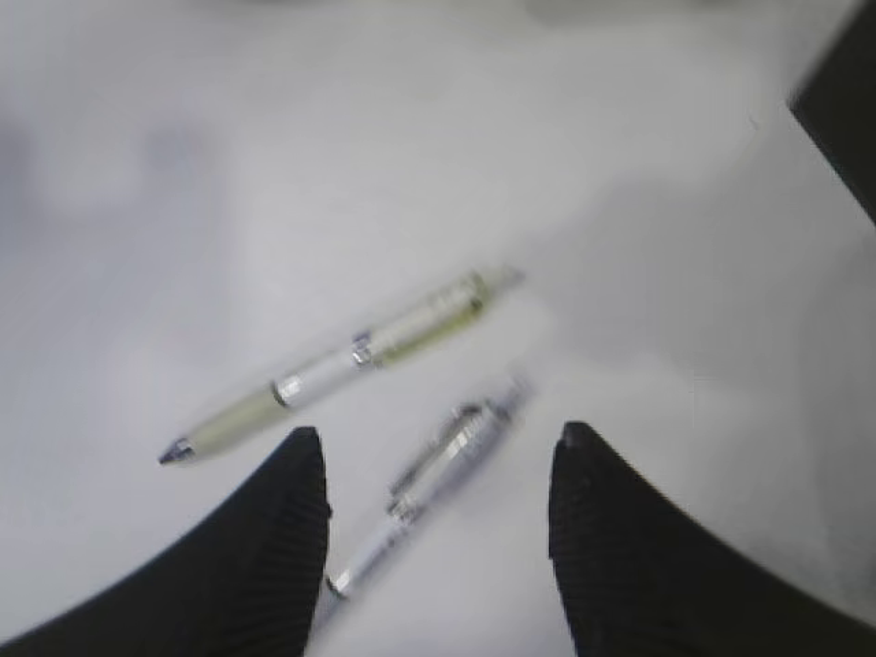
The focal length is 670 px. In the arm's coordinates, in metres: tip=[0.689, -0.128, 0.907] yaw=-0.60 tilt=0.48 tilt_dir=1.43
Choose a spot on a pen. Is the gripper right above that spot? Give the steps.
Pen: at (457, 304)
Where the gripper would land: (502, 374)
Gap right in the picture ≈ -0.016 m
Gap up in the picture ≈ 0.024 m
Picture right, in the arm's axes = (cos(yaw), sin(yaw)) = (cos(-0.60), sin(-0.60)) = (0.825, -0.565)
Picture up, in the arm's axes = (-sin(yaw), cos(yaw)) = (0.565, 0.825)
Move = gap right × picture right + gap up × picture up = -0.016 × (0.825, -0.565) + 0.024 × (0.565, 0.825) = (0.000, 0.029) m
New position = tip + move = (0.689, -0.128) + (0.000, 0.029) = (0.689, -0.099) m
Length of the move = √(0.000² + 0.029²) = 0.029 m
Lined up (within 0.02 m)? 0.029 ≥ 0.02, so no
